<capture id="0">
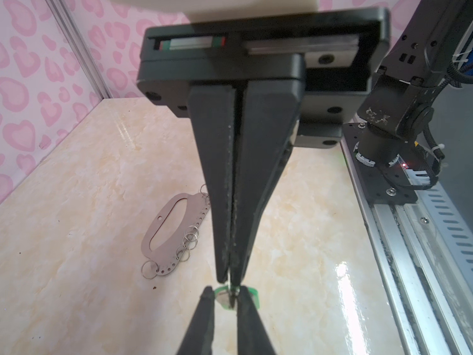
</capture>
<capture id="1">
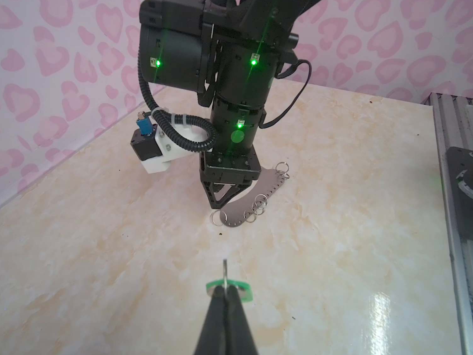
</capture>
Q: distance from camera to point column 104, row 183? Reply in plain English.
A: Approximately 0.41 m.
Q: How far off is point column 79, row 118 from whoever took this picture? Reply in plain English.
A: The depth is 0.49 m.
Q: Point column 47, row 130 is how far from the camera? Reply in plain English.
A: Looks like 0.44 m.
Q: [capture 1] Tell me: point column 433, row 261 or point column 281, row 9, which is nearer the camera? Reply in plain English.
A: Pretty sure it's point column 281, row 9.
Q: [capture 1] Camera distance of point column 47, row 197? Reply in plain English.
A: 0.39 m or so.
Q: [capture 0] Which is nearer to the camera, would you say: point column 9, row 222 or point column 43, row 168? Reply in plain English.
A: Point column 9, row 222 is closer to the camera.
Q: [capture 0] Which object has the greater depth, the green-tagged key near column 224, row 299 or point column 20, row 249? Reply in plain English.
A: Farther: point column 20, row 249
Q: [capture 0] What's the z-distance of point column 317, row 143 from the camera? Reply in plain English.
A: Approximately 0.13 m.
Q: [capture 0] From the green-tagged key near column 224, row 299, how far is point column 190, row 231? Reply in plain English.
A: Just about 0.26 m.
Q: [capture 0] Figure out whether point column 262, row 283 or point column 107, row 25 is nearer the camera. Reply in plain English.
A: Closer: point column 262, row 283
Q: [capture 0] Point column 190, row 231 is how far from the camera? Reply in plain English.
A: I'd say 0.35 m.
